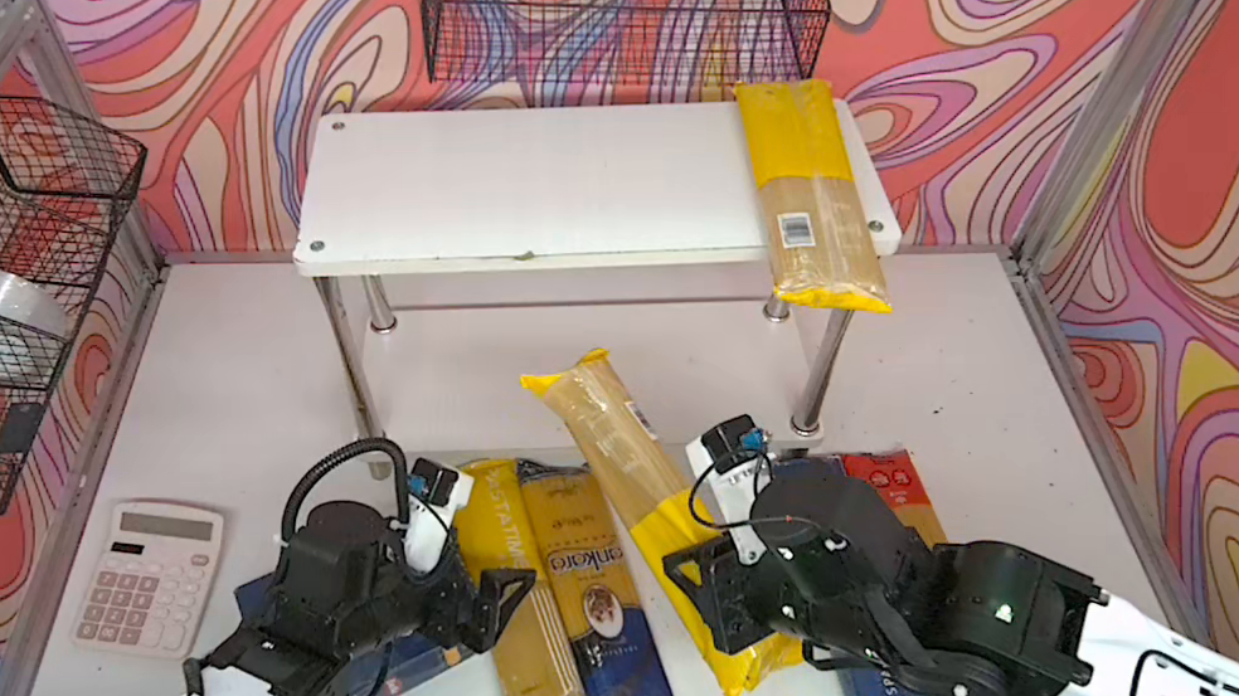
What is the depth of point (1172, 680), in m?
0.453
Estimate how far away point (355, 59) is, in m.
1.062
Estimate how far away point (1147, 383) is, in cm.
104.7
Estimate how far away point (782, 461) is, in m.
0.994
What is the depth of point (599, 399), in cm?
73.7
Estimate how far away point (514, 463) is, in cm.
100.5
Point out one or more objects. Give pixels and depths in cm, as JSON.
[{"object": "clear yellow spaghetti bag", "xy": [820, 238], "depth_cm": 72.7}, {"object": "blue Barilla rigatoni box", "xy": [419, 652], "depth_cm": 82.5}, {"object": "white pink calculator", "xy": [149, 595], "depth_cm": 90.4}]
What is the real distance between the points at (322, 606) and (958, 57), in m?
0.921
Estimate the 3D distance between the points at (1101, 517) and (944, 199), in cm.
46.0
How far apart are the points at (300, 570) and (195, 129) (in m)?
0.682
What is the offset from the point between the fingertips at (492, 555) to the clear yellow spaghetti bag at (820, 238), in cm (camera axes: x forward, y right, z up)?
-12.0, 26.6, 27.7
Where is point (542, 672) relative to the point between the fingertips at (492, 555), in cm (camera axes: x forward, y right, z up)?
0.6, 4.5, -11.0
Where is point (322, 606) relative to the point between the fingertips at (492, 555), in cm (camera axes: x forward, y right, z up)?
-19.4, -10.8, 0.9
